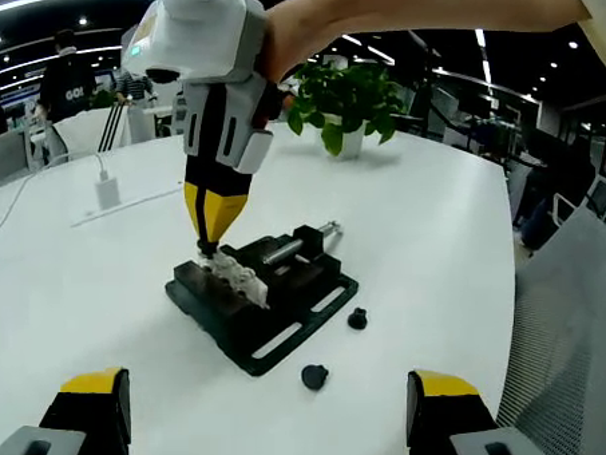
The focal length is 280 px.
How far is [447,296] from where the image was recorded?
0.292m

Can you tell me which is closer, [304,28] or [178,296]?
[304,28]

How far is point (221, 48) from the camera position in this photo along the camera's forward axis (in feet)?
0.415

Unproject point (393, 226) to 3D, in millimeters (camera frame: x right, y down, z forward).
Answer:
(146, -3, 438)

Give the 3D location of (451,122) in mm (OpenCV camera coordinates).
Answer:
(2507, -1769, 4025)

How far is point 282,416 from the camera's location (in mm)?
157

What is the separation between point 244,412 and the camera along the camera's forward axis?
0.512 ft

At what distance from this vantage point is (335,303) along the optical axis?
0.259 meters

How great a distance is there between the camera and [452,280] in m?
0.322

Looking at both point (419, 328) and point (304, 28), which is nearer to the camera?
point (304, 28)

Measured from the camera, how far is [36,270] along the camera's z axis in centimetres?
23.9

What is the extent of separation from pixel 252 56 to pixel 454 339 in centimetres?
28.6

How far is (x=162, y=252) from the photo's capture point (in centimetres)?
31.1

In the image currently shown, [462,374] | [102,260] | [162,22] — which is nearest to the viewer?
[162,22]

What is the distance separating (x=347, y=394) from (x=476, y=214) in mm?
546

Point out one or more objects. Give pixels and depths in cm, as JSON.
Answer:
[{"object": "vise", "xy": [268, 311], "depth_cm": 21.6}, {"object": "vials", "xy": [246, 285], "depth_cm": 20.7}]

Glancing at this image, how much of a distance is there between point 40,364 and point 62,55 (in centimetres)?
246.7

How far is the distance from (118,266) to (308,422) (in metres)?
0.265
